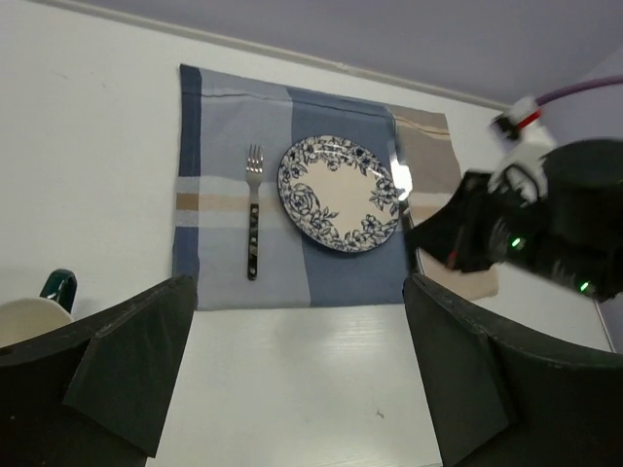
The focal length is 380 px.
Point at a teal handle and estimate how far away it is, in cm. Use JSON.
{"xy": [59, 289], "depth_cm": 35.7}
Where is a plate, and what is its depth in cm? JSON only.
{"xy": [338, 194], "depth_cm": 62.5}
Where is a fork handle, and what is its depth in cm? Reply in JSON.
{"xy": [254, 213], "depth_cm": 55.7}
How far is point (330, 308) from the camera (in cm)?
54.8
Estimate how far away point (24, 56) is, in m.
0.530
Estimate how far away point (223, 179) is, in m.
0.562
